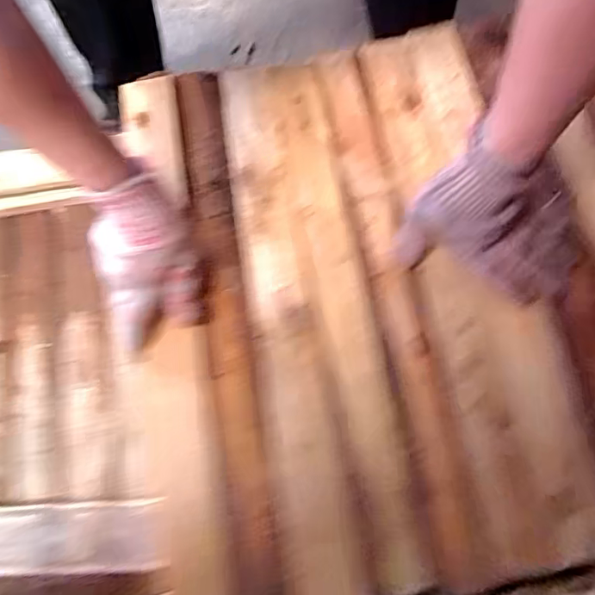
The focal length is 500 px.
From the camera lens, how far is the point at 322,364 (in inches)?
17.11

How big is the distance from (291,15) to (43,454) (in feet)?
2.55

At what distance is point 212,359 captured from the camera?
44.3 centimetres

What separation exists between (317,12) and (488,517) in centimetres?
80.7

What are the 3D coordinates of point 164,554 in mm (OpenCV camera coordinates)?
(-107, 206, 419)

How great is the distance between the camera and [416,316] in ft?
1.45

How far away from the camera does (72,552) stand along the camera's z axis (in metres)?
0.44

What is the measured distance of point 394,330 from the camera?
0.44 m

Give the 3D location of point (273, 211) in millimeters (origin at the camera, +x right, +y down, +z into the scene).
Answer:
(-23, -82, 468)

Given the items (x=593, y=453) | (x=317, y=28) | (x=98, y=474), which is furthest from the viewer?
(x=317, y=28)

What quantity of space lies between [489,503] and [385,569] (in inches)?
3.80

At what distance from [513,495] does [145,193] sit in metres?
0.38

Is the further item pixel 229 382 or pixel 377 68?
pixel 377 68

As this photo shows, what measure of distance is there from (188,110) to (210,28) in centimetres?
45.5

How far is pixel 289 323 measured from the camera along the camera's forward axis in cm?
44.3

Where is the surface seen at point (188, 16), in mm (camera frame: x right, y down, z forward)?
(-195, -501, 849)

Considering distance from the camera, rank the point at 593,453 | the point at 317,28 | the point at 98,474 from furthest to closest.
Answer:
1. the point at 317,28
2. the point at 98,474
3. the point at 593,453

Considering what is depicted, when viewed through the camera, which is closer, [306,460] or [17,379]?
[306,460]

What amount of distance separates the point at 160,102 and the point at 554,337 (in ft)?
1.43

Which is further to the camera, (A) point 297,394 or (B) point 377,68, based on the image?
(B) point 377,68

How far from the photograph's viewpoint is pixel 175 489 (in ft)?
1.43

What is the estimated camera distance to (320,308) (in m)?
0.44

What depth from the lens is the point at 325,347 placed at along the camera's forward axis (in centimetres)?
43.7
